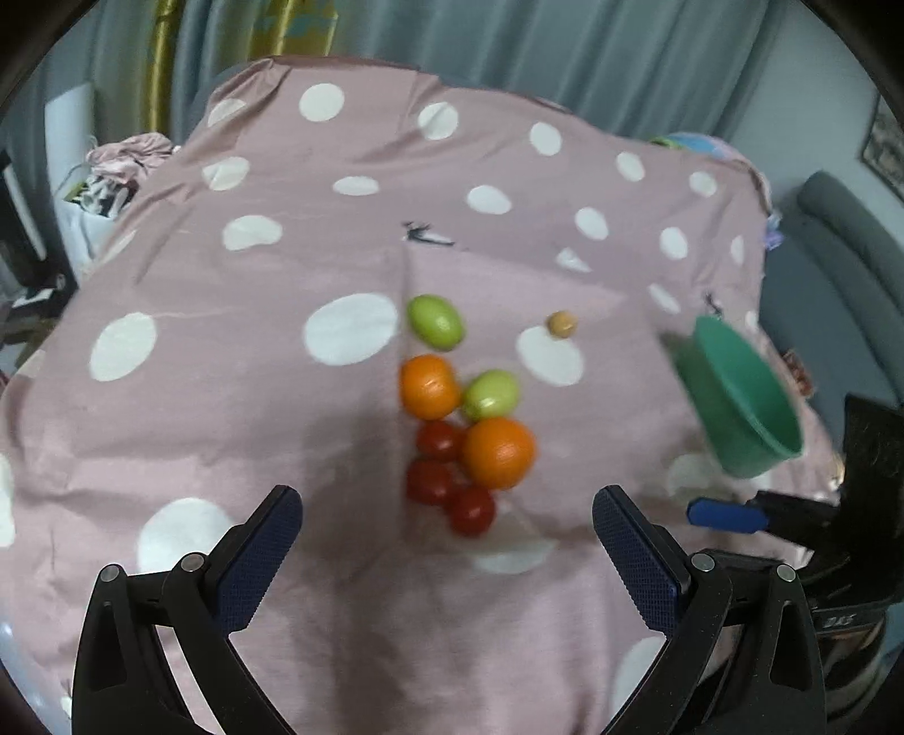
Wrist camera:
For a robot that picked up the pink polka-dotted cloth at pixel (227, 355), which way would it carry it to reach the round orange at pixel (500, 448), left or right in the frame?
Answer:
right
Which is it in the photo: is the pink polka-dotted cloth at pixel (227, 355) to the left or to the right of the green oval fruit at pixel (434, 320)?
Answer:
left
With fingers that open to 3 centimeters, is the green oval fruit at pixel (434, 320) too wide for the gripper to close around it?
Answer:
yes
